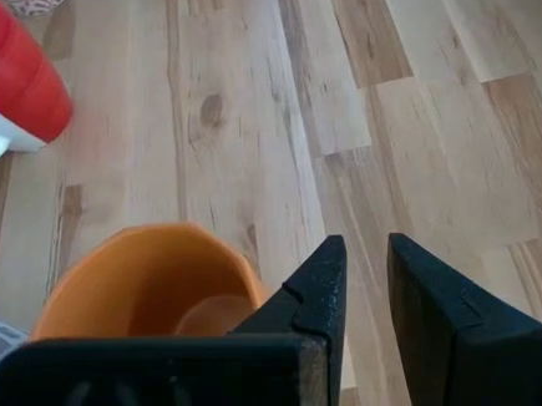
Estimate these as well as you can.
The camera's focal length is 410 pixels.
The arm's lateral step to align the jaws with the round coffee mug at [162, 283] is 9.4 centimeters to the left.
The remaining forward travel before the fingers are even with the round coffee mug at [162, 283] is 7.5 centimeters.
